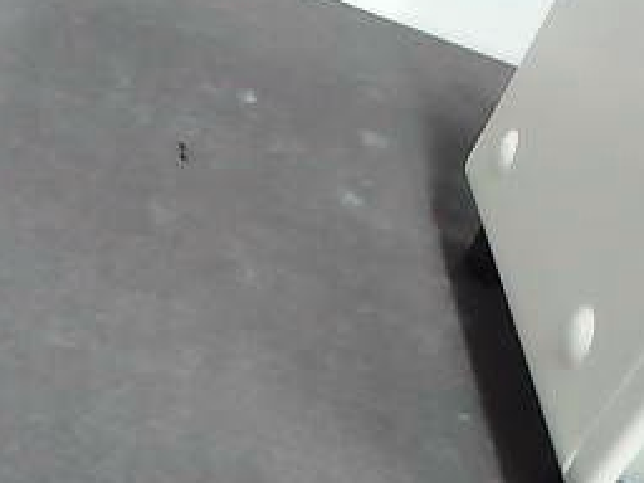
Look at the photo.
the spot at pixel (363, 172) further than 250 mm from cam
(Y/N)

Y.

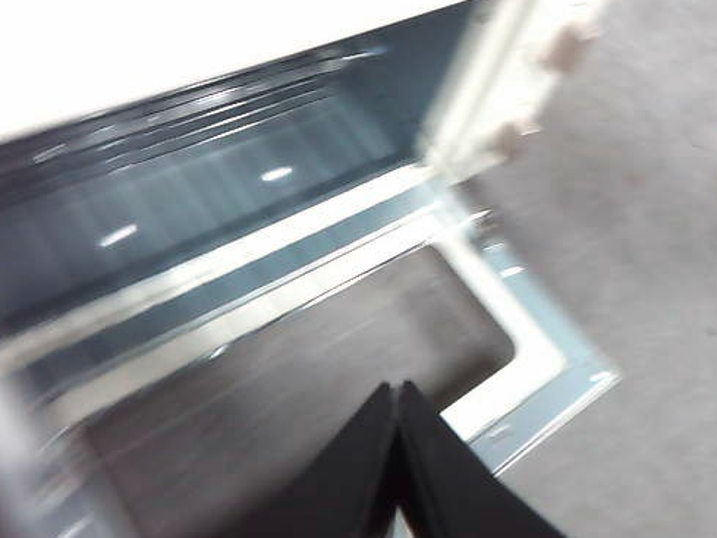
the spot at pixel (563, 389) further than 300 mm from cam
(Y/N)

Y.

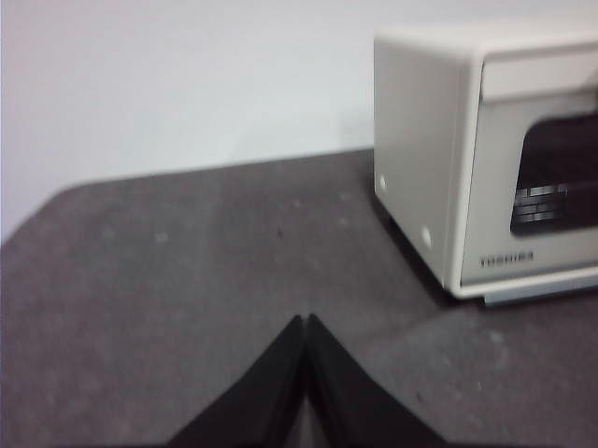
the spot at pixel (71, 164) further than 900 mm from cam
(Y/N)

N.

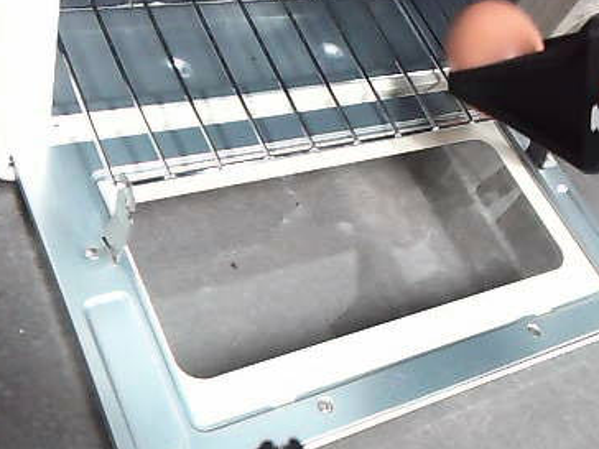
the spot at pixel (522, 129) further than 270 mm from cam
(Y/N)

Y.

